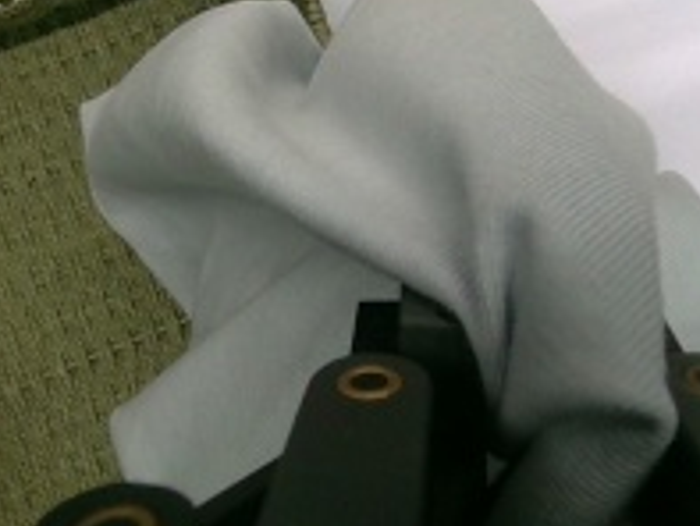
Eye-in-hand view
Is the distance from the camera to the spot at 495,474 smaller than the distance from the camera to the spot at 69,87? Write 1 for yes and 0 for no. 1
What's the distance to the spot at 527,382 from the camera position? Use a full sentence. The spot at 527,382 appears at a camera distance of 7.8 cm.
Which is nearer in depth, the spot at 371,438 or the spot at 641,104? Use a full sentence. Comparing the spot at 371,438 and the spot at 641,104, the smaller distance from the camera belongs to the spot at 371,438.
Say the depth of the spot at 538,119. Use a full sentence. The distance from the camera to the spot at 538,119 is 8.3 cm.
Estimate the camera's range to the spot at 517,385. Tell me briefly. The spot at 517,385 is at a depth of 8.0 cm.
Using depth, how far is the spot at 69,87 from the spot at 641,104? Use a full sentence. The Euclidean distance from the spot at 69,87 to the spot at 641,104 measures 30.7 cm.
